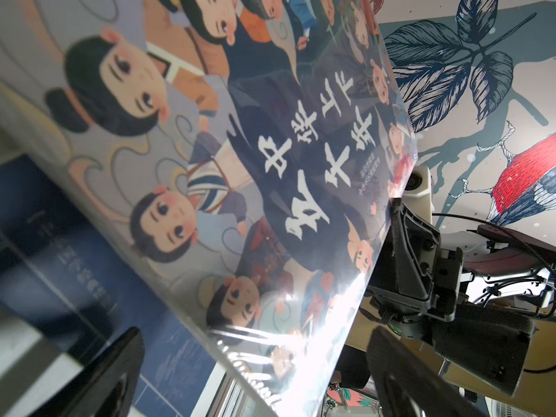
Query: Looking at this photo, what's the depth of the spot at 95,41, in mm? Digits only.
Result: 58
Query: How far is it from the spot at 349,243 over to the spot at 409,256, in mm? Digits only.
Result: 85
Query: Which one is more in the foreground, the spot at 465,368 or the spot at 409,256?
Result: spot at 409,256
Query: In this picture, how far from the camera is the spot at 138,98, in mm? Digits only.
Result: 66
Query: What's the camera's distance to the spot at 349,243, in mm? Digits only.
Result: 144
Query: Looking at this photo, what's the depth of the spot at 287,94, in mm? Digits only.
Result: 116
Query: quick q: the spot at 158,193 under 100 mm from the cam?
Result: Yes
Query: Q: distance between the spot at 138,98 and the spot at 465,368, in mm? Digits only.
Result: 321
